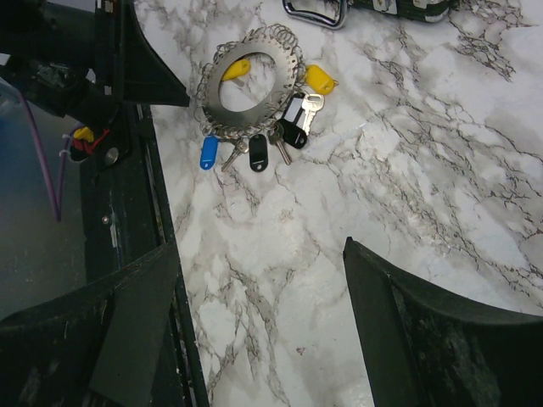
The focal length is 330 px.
Suppose the yellow key at (321, 82) got nudged directly away from the blue-capped key at (209, 146). Would it move to the right or left in the image?
Right.
Taking x as the pixel column, increasing rightward, which object would argmin over x return: the blue-capped key at (209, 146) or the yellow key at (321, 82)?
The blue-capped key.
